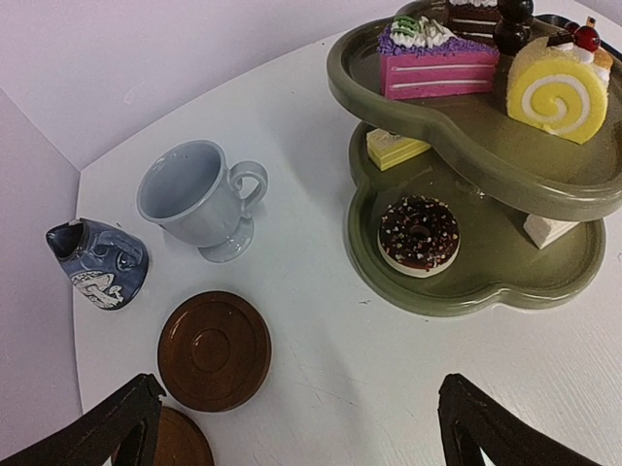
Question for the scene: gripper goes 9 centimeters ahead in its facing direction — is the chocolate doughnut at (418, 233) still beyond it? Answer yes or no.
Yes

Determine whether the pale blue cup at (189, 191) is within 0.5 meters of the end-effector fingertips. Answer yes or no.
Yes

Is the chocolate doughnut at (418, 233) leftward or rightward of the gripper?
right

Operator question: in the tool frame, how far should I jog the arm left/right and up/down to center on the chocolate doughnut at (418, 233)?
Right by 9.0 centimeters, down by 2.2 centimeters

